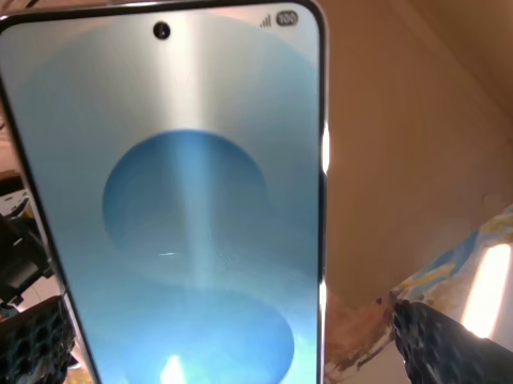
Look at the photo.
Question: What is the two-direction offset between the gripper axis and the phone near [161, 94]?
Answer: 0.017 m to the left / 0.058 m up

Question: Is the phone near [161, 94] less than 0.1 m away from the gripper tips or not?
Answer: yes

